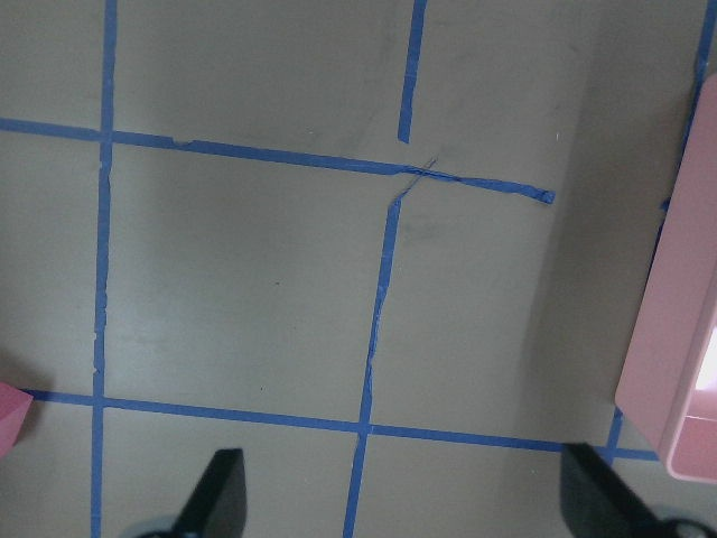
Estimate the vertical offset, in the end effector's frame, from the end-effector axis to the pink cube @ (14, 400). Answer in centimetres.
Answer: down 8.4 centimetres
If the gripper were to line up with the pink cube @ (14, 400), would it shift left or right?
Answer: left
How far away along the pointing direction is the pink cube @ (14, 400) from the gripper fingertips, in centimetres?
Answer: 27.6 centimetres
